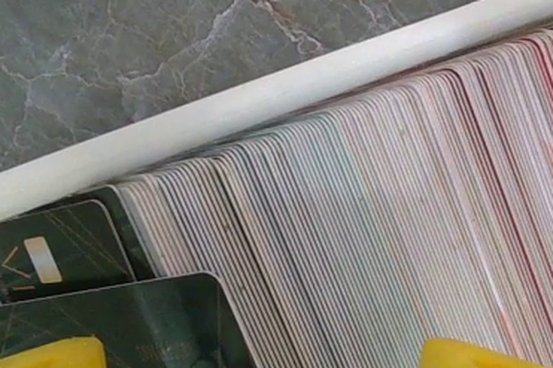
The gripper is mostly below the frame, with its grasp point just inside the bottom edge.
The end-effector-frame vertical offset from the gripper line to the white tray seen at <225, 115> comes out to 1 inch up.
The dark card seen at <152, 361> is located 1 inch from the end effector's fingertips.
The displacement from the fingertips to the credit cards seen at <495, 184> in the end-effector frame is 2 inches to the right, 1 inch up and 1 inch forward.
The white tray seen at <225, 115> is at a depth of 5 inches.
